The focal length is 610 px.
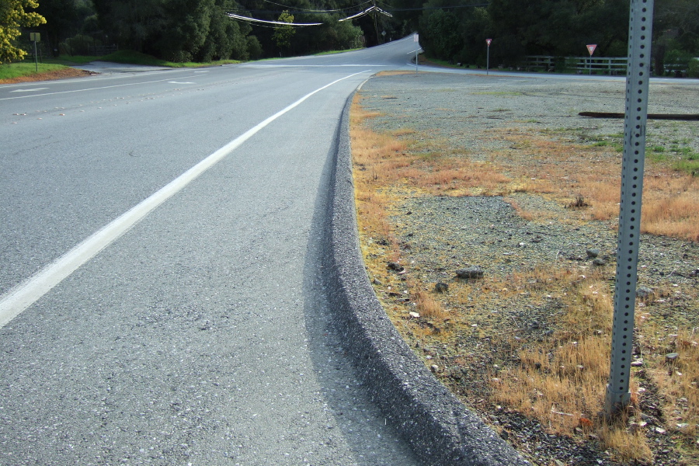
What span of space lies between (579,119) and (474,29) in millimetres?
43273

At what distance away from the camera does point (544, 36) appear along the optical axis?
155 ft

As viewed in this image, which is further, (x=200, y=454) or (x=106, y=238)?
(x=106, y=238)

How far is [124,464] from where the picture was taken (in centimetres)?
232

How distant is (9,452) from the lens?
93.4 inches

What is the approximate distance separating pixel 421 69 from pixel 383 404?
5110 cm

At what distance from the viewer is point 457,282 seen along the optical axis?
4047 millimetres

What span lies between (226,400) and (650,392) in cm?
187

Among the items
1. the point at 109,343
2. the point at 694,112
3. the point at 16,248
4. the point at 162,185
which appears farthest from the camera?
the point at 694,112

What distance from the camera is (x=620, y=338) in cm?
238

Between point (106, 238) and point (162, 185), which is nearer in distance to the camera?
point (106, 238)

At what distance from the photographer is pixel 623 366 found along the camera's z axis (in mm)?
2393

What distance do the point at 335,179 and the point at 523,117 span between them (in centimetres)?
827

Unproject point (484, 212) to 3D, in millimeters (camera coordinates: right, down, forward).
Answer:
(1274, -195, 5770)

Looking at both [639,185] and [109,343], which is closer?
[639,185]

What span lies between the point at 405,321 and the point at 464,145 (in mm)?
6756

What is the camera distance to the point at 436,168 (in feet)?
25.8

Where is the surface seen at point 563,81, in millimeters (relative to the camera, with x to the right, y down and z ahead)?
(11365, -8065, 32406)

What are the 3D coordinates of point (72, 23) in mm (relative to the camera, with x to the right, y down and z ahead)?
(-28121, -21259, 61969)

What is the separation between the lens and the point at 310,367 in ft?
9.97

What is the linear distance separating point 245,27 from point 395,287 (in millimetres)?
76813

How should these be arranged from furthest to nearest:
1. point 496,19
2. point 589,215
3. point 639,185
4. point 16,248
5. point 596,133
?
point 496,19 → point 596,133 → point 589,215 → point 16,248 → point 639,185

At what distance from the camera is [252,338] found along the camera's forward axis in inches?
131
